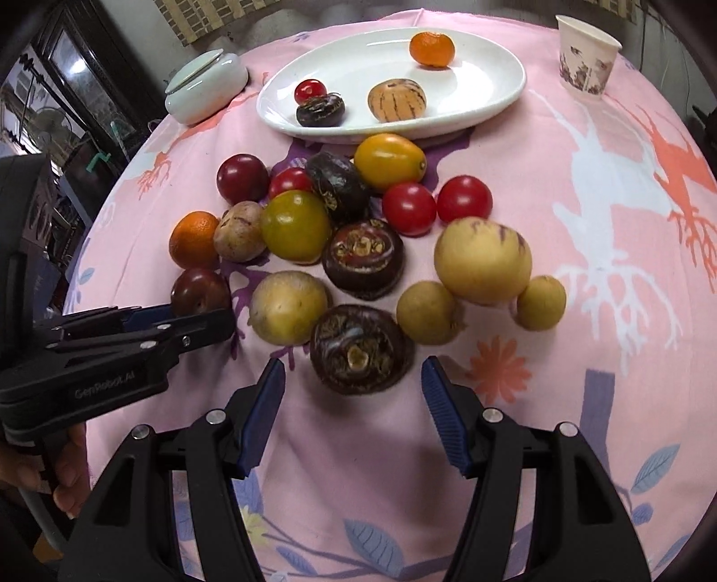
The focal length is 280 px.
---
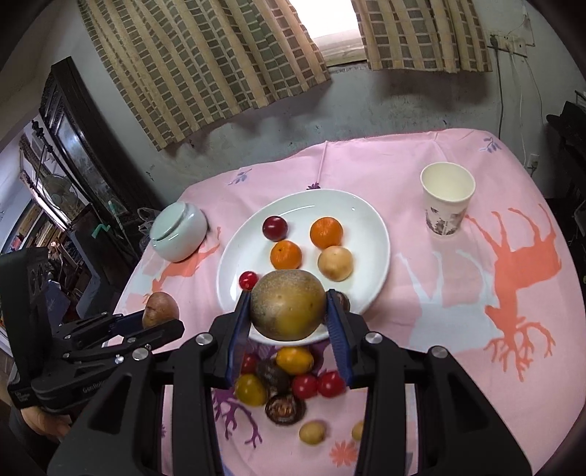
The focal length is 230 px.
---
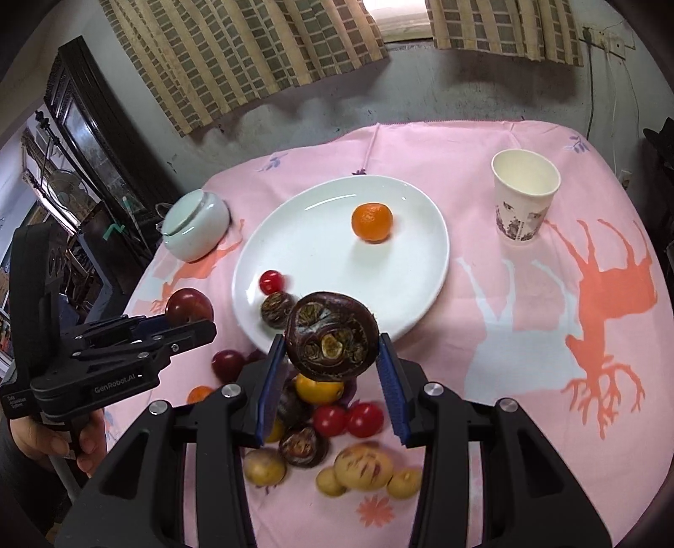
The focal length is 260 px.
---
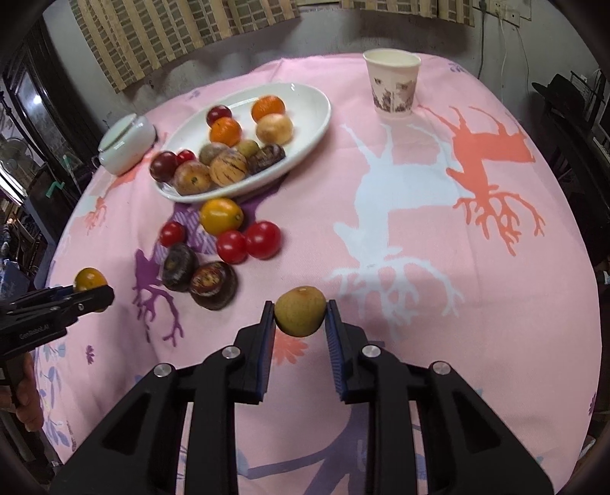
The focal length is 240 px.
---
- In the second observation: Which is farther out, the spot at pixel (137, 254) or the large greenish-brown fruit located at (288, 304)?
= spot at pixel (137, 254)
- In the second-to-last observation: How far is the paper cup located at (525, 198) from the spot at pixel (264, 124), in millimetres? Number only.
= 1022
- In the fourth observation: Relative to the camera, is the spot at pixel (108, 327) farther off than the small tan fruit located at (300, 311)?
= yes
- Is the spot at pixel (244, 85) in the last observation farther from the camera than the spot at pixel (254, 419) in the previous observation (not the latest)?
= yes
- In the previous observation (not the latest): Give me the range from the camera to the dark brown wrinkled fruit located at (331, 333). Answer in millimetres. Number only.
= 108
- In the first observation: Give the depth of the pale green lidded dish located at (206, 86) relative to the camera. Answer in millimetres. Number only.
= 257
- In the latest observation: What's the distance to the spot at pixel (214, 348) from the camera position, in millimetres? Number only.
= 175
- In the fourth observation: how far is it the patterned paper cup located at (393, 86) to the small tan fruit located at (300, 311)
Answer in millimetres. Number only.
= 266
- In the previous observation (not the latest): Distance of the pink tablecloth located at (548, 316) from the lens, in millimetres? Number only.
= 174
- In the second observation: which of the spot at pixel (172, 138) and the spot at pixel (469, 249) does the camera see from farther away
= spot at pixel (172, 138)
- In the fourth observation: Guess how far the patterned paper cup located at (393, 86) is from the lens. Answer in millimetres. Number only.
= 212
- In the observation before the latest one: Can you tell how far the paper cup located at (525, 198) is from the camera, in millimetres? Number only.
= 171
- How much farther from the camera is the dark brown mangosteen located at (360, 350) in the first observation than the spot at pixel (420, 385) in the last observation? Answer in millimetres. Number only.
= 52
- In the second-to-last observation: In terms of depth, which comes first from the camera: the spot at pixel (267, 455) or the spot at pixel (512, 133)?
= spot at pixel (267, 455)
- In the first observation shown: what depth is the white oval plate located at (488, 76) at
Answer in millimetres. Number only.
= 178
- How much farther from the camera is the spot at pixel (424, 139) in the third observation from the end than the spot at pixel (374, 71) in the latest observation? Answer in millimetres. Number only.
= 169
